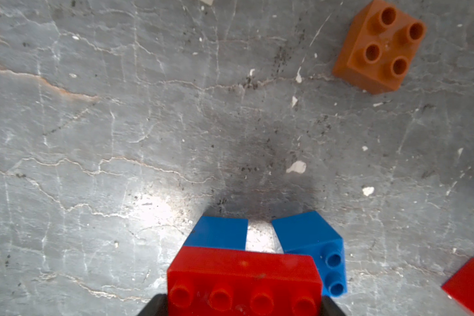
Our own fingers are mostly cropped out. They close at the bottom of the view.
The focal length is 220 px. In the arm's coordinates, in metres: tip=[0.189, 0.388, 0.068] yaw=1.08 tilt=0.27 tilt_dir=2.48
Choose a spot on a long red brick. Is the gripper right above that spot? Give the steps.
Long red brick: at (243, 276)
Where the gripper would land: (246, 305)
Gap right in the image: about -0.002 m
Gap up in the image: about 0.018 m
Image right, in the arm's axes = (cos(yaw), sin(yaw)) = (cos(1.08), sin(1.08)) = (0.471, 0.882)
Image up, in the arm's axes = (-sin(yaw), cos(yaw)) = (-0.882, 0.471)
Move = gap right * image right + gap up * image up = -0.002 * (0.471, 0.882) + 0.018 * (-0.882, 0.471) = (-0.017, 0.007) m
Goal = tip + move = (0.189, 0.388) + (-0.017, 0.007) = (0.172, 0.395) m
Length of the move = sqrt((-0.017)^2 + 0.007^2) = 0.018 m
Lined up (within 0.02 m)? 0.018 < 0.02, so yes
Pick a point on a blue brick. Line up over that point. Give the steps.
Blue brick: at (219, 232)
Where the gripper would land: (246, 305)
Gap right in the image: about -0.014 m
Gap up in the image: about 0.015 m
Image right, in the arm's axes = (cos(yaw), sin(yaw)) = (cos(1.08), sin(1.08)) = (0.471, 0.882)
Image up, in the arm's axes = (-sin(yaw), cos(yaw)) = (-0.882, 0.471)
Move = gap right * image right + gap up * image up = -0.014 * (0.471, 0.882) + 0.015 * (-0.882, 0.471) = (-0.020, -0.005) m
Goal = tip + move = (0.189, 0.388) + (-0.020, -0.005) = (0.169, 0.383) m
Length of the move = sqrt((-0.020)^2 + (-0.005)^2) = 0.021 m
Lined up already (within 0.02 m)? 0.021 >= 0.02, so no
